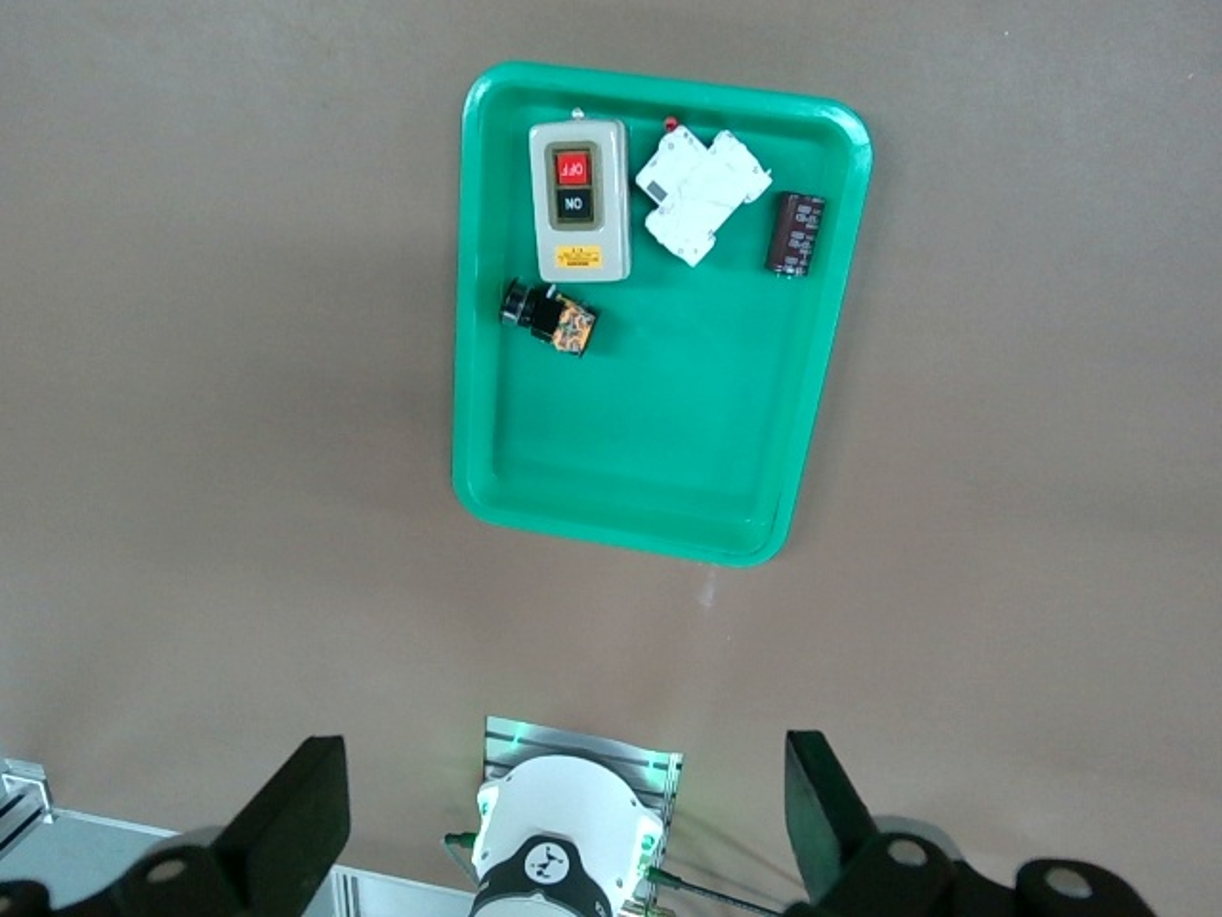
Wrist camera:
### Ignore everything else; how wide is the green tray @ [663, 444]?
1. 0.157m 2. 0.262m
2

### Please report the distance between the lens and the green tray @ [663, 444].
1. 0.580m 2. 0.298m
1

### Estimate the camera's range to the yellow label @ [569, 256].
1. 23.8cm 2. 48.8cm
2

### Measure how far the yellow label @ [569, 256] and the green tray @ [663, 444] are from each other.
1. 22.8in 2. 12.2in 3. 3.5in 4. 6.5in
4

